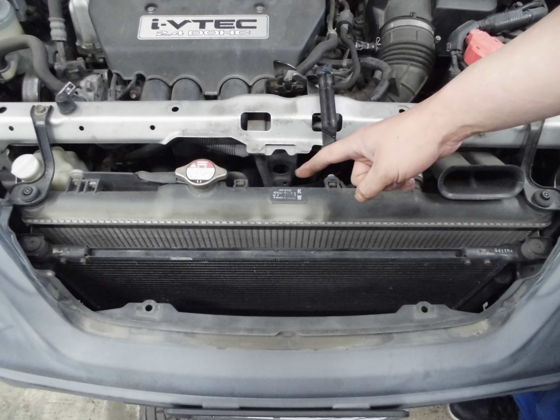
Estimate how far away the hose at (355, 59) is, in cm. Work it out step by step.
Endpoints: (346, 25), (339, 90)
Physical size ≈ 11.4 cm
Apparent size = √((346 − 339)² + (90 − 25)²) = 65 px
Focal length ≈ 420 px
Distance from the camera = focal length × physical size / apparent size = 420 × 11.4 / 65 = 73.7 cm
